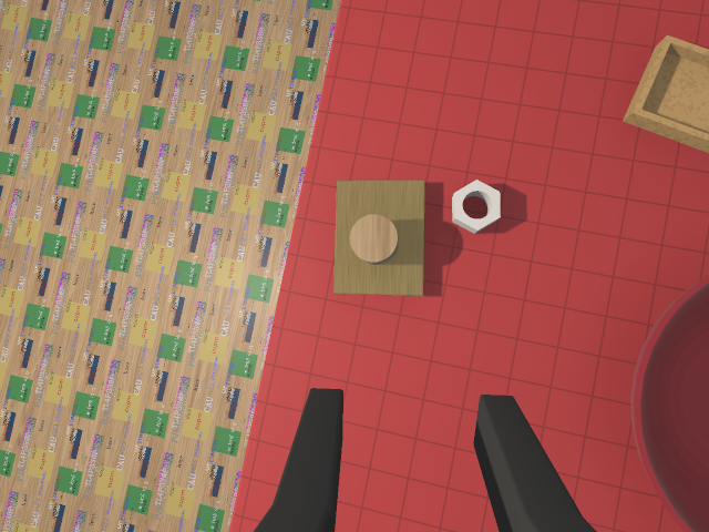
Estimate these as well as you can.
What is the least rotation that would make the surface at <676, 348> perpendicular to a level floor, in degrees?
Approximately 59°
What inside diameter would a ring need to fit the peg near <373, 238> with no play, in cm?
Approximately 2.6 centimetres
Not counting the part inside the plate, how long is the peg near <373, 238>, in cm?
Approximately 2.1 centimetres
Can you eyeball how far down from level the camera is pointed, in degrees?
Approximately 82°
